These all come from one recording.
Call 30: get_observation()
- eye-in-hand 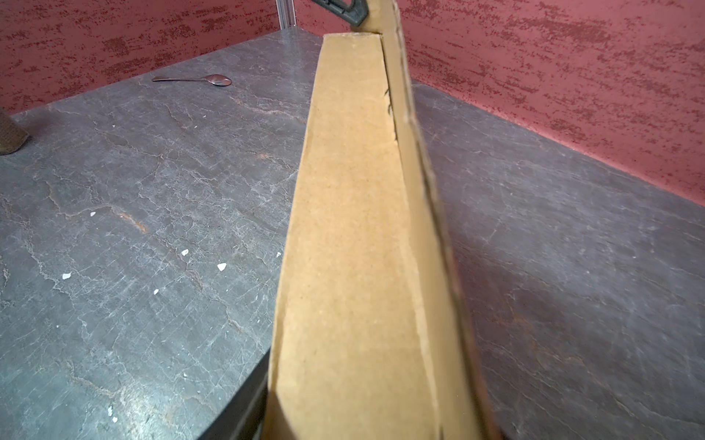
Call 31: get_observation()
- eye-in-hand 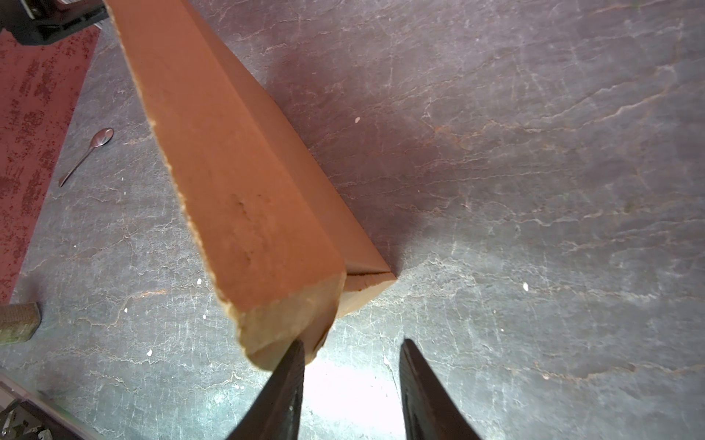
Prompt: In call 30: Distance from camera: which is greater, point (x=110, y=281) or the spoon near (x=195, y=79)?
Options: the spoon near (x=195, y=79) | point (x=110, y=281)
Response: the spoon near (x=195, y=79)

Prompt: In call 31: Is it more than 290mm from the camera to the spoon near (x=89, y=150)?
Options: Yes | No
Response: Yes

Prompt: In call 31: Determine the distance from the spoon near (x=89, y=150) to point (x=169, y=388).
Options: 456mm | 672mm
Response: 456mm

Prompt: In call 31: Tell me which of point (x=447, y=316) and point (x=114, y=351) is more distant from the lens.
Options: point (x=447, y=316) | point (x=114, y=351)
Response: point (x=114, y=351)

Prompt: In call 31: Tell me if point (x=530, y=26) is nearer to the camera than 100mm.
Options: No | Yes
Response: No

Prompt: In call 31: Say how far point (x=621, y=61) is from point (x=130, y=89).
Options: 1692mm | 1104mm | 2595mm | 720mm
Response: 720mm

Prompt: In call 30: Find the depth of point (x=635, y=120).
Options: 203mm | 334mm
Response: 334mm

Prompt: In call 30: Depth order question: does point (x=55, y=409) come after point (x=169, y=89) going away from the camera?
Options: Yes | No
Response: No

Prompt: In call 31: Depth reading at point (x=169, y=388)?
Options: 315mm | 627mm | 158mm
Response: 315mm

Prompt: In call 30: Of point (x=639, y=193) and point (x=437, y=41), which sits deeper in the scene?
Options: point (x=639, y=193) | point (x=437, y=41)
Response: point (x=437, y=41)

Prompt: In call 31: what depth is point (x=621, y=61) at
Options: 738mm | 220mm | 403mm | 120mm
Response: 220mm

